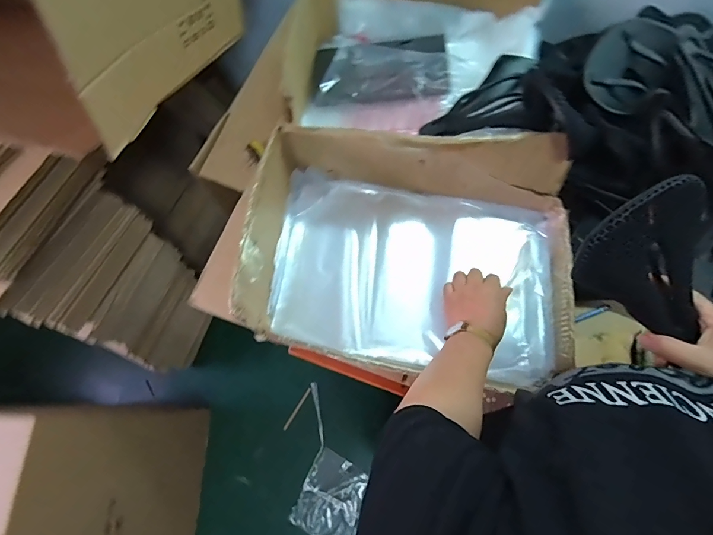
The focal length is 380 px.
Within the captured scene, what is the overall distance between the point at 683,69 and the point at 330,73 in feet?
1.843

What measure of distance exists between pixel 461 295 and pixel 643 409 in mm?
324

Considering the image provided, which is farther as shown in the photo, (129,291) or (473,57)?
(129,291)

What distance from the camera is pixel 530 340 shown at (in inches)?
23.45

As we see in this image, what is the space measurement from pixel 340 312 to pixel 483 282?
0.708 feet

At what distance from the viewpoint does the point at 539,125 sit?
591 mm

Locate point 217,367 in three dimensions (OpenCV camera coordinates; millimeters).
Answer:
(-462, 334, 1267)

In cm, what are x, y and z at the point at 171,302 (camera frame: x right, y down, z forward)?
(-52.7, 9.9, 108.3)

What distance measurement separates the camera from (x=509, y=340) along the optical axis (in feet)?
1.887

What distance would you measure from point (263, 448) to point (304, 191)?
3.027ft

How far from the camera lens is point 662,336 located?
40.3cm

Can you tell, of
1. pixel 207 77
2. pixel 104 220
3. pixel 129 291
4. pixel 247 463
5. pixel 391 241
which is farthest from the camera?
pixel 247 463

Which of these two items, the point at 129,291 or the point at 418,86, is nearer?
the point at 418,86

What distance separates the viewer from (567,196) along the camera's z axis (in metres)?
0.628

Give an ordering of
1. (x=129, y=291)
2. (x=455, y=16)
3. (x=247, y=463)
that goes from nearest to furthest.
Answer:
(x=455, y=16) < (x=129, y=291) < (x=247, y=463)

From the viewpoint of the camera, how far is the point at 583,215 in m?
0.632

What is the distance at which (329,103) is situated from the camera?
0.699 metres

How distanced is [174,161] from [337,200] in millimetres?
602

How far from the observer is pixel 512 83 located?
23.86 inches

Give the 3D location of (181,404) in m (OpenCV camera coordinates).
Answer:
(-0.574, 0.447, 1.242)

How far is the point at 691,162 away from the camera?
53.1 centimetres

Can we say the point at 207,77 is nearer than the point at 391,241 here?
No

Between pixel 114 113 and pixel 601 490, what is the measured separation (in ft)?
1.927
